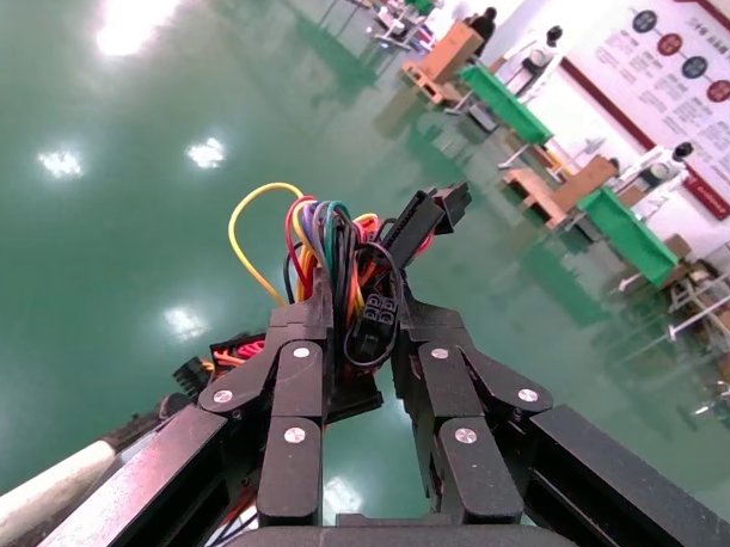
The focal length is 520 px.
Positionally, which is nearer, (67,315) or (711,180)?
(67,315)

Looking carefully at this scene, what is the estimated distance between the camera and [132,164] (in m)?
2.003

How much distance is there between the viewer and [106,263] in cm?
161.1

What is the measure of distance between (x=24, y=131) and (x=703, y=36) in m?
7.390

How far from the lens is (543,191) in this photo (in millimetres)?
5632

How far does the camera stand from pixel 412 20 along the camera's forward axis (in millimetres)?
6154

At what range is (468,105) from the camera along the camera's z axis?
6.064 m

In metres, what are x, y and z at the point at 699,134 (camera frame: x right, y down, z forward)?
(4.050, -1.691, 6.632)

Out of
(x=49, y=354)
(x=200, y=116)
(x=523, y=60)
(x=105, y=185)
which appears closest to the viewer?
(x=49, y=354)

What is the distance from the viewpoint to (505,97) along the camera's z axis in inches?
222.11

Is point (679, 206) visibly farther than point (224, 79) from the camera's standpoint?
Yes

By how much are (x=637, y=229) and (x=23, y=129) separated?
5.527 m

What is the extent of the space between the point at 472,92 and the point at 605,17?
218.2 cm

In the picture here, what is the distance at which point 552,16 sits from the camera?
6672 mm

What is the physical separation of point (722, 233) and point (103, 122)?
7132 mm

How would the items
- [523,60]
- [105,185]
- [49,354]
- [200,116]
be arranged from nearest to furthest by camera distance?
[49,354]
[105,185]
[200,116]
[523,60]

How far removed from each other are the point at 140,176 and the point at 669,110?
6.788 metres

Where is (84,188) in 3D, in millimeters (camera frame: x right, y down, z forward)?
(-981, -299, 1750)

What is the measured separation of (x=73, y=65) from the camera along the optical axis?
2.149 m

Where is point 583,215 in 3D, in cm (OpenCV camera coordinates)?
(240.1, -63.8, 594.7)

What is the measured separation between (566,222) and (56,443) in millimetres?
5664

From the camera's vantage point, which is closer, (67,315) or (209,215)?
(67,315)

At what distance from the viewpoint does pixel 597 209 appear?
566.7cm
